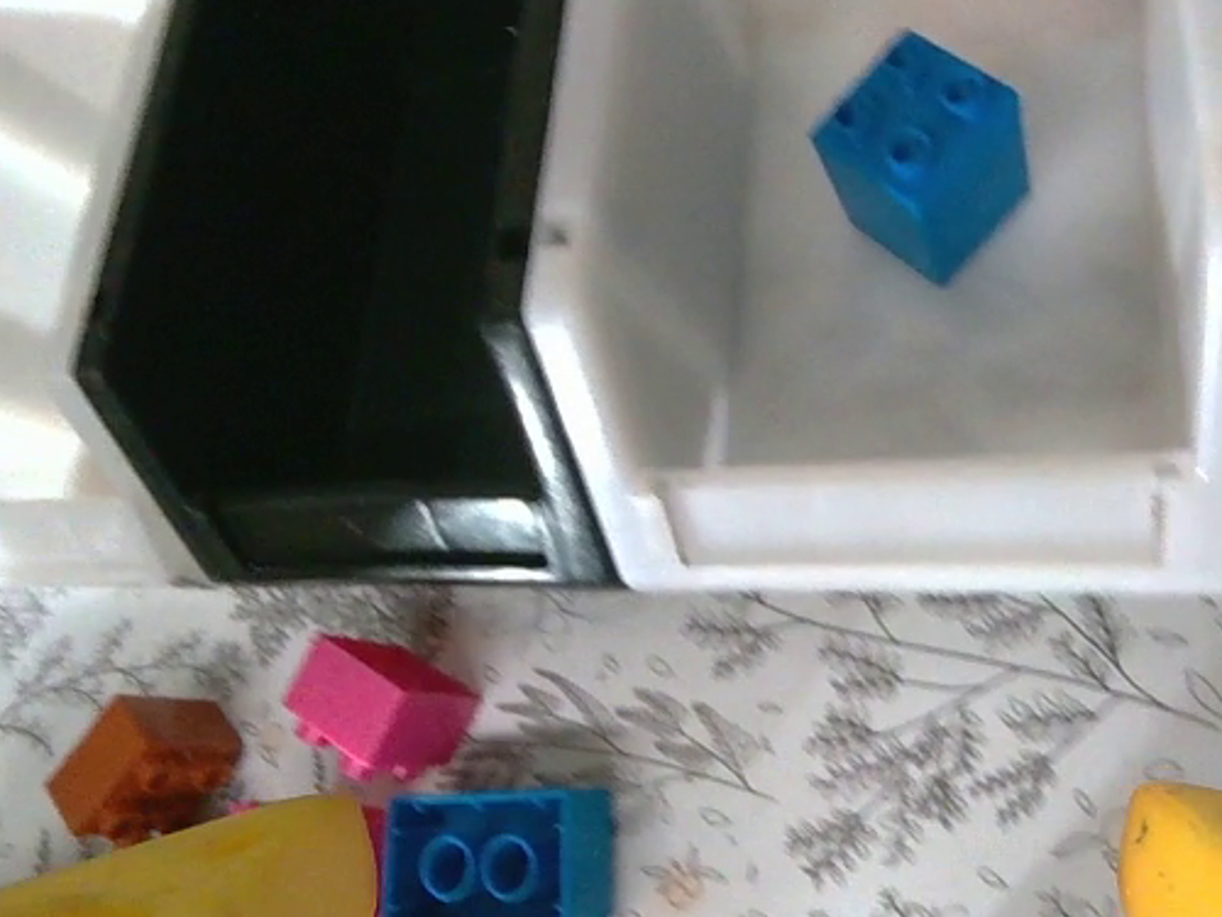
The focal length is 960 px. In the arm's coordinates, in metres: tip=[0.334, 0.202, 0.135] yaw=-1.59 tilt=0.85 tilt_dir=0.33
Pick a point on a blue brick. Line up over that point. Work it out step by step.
Blue brick: pixel (509, 866)
Going straight down, the gripper lands at: (955, 827)
Offset right in the image ≈ -0.094 m
Offset up in the image ≈ -0.007 m
Image right, in the arm's axes = (cos(yaw), sin(yaw)) = (cos(-1.59), sin(-1.59)) = (-0.019, -1.000)
Image up, in the arm's axes = (-sin(yaw), cos(yaw)) = (1.000, -0.019)
Move = offset right × image right + offset up × image up = -0.094 × (-0.019, -1.000) + (-0.007) × (1.000, -0.019) = (-0.005, 0.094) m
New position = tip + move = (0.334, 0.202) + (-0.005, 0.094) = (0.329, 0.296) m
Distance to move = √((-0.005)² + 0.094²) = 0.094 m
Already lined up (within 0.02 m)? 0.094 ≥ 0.02, so no
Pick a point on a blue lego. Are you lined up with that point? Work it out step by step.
Blue lego: pixel (920, 147)
Going straight down, the gripper lands at: (955, 827)
Offset right in the image ≈ 0.014 m, ignoring height (the point only appears left of the landing spot because of the viewpoint)
Offset up in the image ≈ 0.130 m
Image right, in the arm's axes = (cos(yaw), sin(yaw)) = (cos(-1.59), sin(-1.59)) = (-0.019, -1.000)
Image up, in the arm's axes = (-sin(yaw), cos(yaw)) = (1.000, -0.019)
Move = offset right × image right + offset up × image up = 0.014 × (-0.019, -1.000) + 0.130 × (1.000, -0.019) = (0.130, -0.016) m
New position = tip + move = (0.334, 0.202) + (0.130, -0.016) = (0.464, 0.186) m
Distance to move = √(0.130² + (-0.016)²) = 0.131 m
Lined up (within 0.02 m)? 0.131 ≥ 0.02, so no
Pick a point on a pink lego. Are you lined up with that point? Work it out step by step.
Pink lego: pixel (367, 698)
Going straight down, the gripper lands at: (955, 827)
Offset right in the image ≈ -0.126 m
Offset up in the image ≈ 0.031 m
Image right, in the arm's axes = (cos(yaw), sin(yaw)) = (cos(-1.59), sin(-1.59)) = (-0.019, -1.000)
Image up, in the arm's axes = (-sin(yaw), cos(yaw)) = (1.000, -0.019)
Move = offset right × image right + offset up × image up = -0.126 × (-0.019, -1.000) + 0.031 × (1.000, -0.019) = (0.033, 0.125) m
New position = tip + move = (0.334, 0.202) + (0.033, 0.125) = (0.367, 0.327) m
Distance to move = √(0.033² + 0.125²) = 0.129 m
Lined up (within 0.02 m)? 0.129 ≥ 0.02, so no
